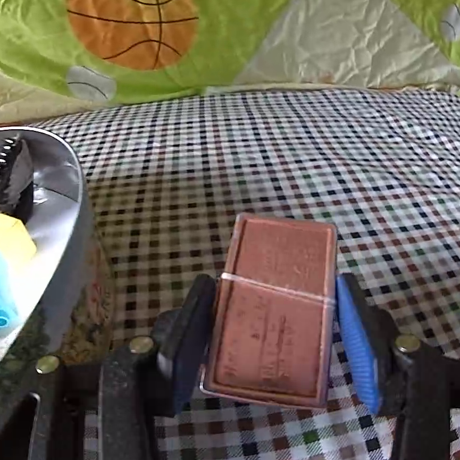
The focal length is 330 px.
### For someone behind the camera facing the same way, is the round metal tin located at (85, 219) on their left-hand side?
Yes.

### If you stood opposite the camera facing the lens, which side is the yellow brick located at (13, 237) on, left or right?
Right.

